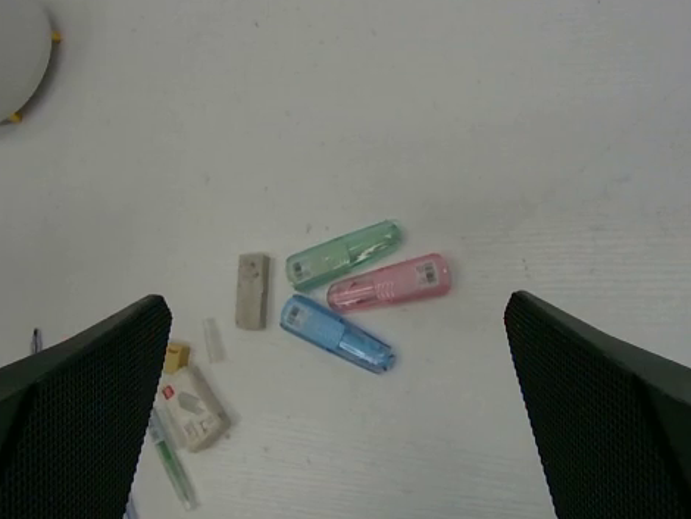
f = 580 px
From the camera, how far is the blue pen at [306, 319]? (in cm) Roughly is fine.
~40 cm.
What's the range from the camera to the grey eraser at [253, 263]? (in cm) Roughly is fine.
~43 cm.
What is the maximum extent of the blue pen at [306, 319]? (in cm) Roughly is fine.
~8 cm.
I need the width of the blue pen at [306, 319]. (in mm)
~24 mm.
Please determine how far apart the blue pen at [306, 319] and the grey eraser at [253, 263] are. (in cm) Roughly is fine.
~6 cm.
